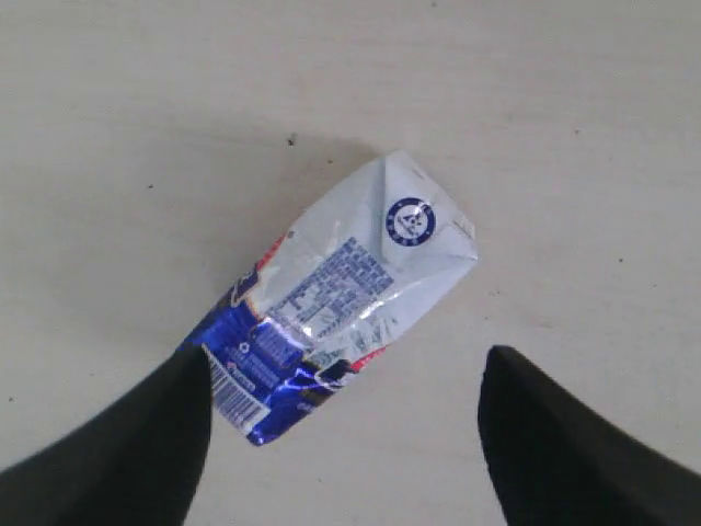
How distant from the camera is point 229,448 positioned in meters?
0.241

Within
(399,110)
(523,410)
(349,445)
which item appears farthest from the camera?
(349,445)

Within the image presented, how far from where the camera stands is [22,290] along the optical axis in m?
0.250

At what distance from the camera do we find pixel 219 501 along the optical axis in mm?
247

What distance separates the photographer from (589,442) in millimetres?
80

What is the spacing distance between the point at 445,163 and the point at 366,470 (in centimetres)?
13.1

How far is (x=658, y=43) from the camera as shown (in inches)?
7.01

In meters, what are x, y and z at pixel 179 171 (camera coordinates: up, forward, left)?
(0.028, 0.223, 0.070)

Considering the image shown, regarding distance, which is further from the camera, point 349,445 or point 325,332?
point 349,445

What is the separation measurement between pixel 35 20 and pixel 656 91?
240mm

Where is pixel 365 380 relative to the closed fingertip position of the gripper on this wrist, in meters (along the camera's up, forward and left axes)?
(-0.026, 0.100, -0.007)

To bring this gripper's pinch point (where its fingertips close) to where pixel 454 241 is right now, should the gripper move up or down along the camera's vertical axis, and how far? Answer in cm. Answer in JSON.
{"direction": "up", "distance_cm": 3.1}

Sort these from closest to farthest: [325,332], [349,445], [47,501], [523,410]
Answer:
1. [47,501]
2. [523,410]
3. [325,332]
4. [349,445]

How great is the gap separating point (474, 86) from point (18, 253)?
0.692 feet

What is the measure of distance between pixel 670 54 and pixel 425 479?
0.181 metres

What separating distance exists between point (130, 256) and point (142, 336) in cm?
3.6

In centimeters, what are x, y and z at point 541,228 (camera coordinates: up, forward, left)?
(0.4, 19.5, -7.0)

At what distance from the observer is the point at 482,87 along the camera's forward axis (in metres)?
0.192

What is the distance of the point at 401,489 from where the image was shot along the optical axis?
0.742ft

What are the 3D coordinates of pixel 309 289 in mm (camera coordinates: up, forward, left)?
(-15, 165, 12)

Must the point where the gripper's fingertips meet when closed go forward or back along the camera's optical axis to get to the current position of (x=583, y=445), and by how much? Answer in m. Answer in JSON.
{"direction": "back", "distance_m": 0.041}

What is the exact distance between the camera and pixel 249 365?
17.6 centimetres

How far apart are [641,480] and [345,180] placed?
11.1 cm

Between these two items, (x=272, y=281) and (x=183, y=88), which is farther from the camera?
(x=183, y=88)

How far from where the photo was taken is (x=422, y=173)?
17.4 centimetres

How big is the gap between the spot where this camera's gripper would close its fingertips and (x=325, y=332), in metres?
0.049

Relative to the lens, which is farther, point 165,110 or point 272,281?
point 165,110
